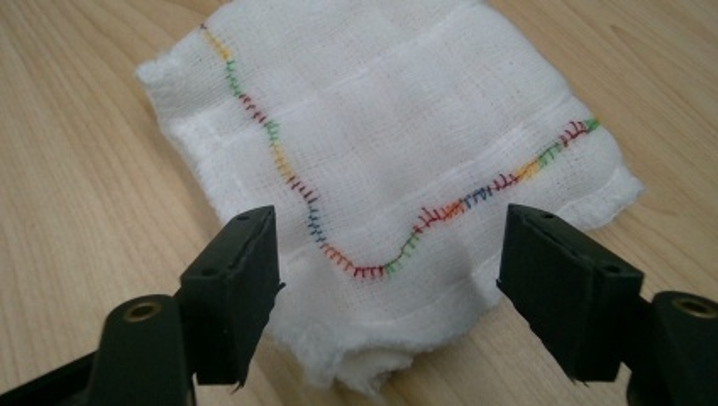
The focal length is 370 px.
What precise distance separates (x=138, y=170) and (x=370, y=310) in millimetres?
102

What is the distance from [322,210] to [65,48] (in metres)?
0.14

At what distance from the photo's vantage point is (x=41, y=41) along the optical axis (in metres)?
0.16

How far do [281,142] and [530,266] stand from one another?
0.09m

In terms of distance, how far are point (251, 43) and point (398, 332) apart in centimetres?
11.7

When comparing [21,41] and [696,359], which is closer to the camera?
[696,359]

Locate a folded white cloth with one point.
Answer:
[398,159]

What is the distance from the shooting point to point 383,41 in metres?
0.14

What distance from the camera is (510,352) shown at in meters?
0.12

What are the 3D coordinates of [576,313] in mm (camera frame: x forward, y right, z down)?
(70, 42, 21)

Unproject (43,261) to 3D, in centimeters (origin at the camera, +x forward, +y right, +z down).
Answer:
(12.4, -10.7, 2.0)

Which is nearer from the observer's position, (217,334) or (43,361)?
(217,334)

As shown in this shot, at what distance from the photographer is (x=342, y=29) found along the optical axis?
144mm

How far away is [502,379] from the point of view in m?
0.12

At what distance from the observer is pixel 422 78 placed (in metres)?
0.14

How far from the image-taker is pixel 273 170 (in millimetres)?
129

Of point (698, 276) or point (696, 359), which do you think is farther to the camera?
point (698, 276)

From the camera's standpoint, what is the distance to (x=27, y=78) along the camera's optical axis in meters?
0.15
